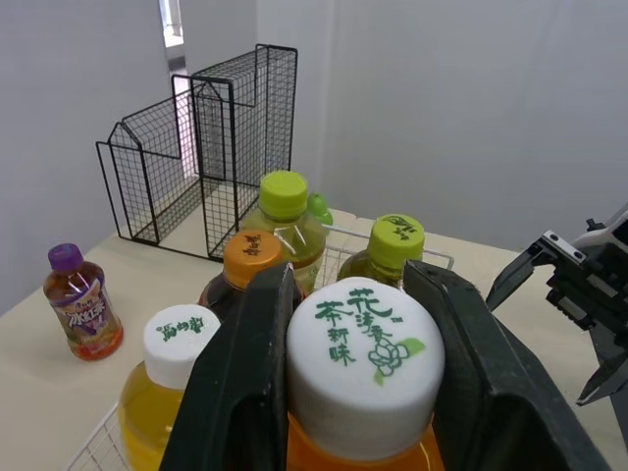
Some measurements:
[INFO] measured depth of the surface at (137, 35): 32.0 in
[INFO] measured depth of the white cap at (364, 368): 2.7 in
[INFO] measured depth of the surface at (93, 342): 18.2 in
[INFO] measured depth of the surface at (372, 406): 2.5 in
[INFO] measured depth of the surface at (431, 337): 2.9 in
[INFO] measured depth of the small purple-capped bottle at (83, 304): 16.8 in
